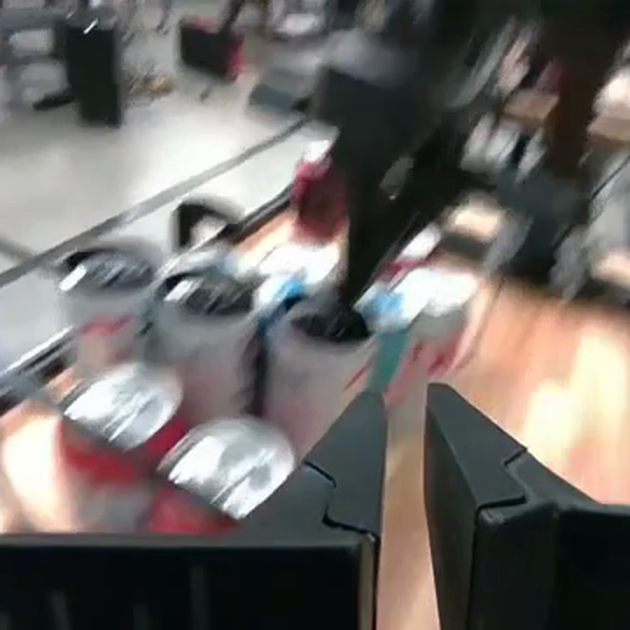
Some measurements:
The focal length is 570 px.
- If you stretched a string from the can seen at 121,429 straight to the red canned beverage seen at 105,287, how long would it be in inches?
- Approx. 3.2 in
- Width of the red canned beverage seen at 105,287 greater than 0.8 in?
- Yes
